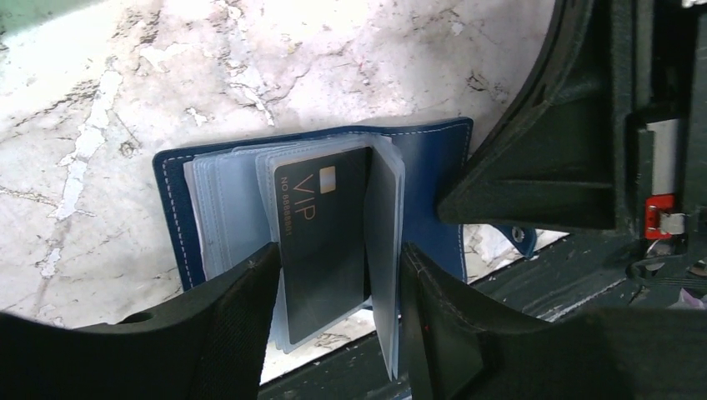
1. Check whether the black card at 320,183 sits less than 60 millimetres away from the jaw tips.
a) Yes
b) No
a
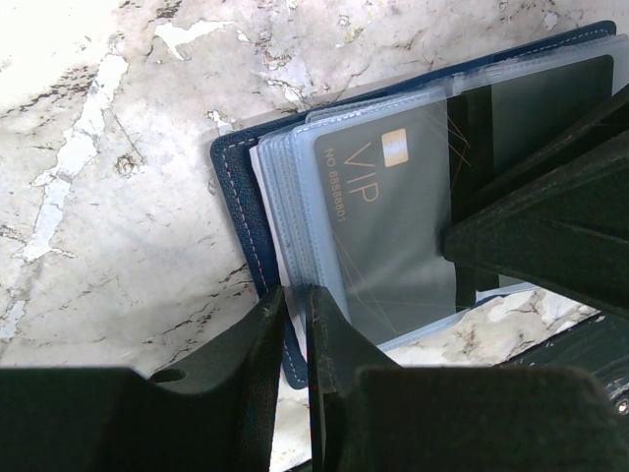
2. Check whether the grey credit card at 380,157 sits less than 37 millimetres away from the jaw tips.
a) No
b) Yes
a
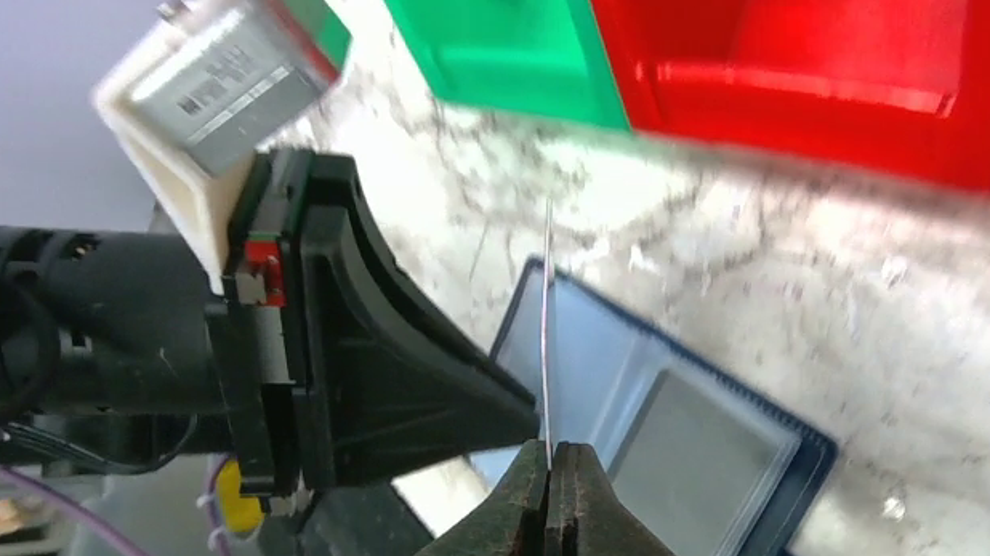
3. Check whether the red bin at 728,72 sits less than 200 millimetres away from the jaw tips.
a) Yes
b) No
a
